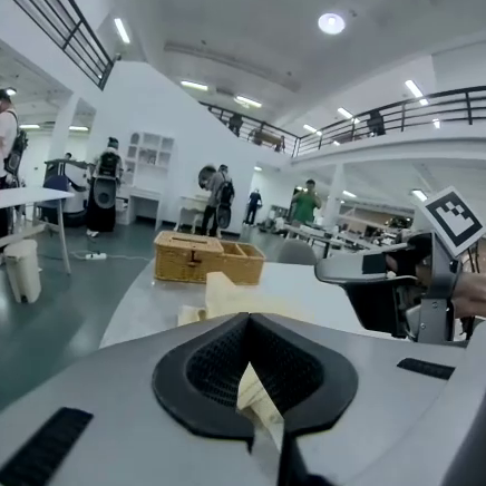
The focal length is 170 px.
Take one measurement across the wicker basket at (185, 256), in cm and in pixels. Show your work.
Real size ≈ 28.5 cm
Edges: (156, 255), (262, 263)
Apparent size = √((262 - 156)² + (263 - 255)²) = 106 px
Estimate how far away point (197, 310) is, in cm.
28.5
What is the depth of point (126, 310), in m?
0.26
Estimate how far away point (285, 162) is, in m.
5.75
